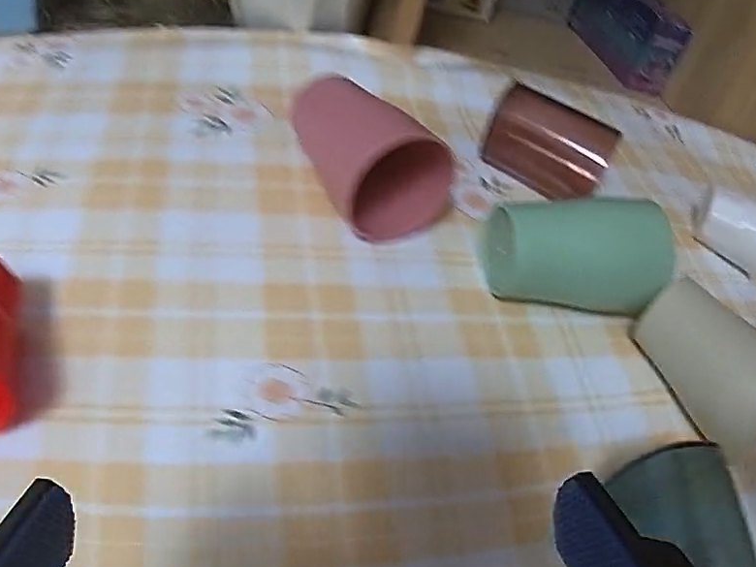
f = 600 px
In which direction, rightward or leftward from the camera, would a sideways sweep of the teal cup located at [585, 253] bring it into contact with the pink cup located at [349, 139]? leftward
Which way should the camera pan to bring the teal cup located at [585, 253] to the centre of the view, right or left? right
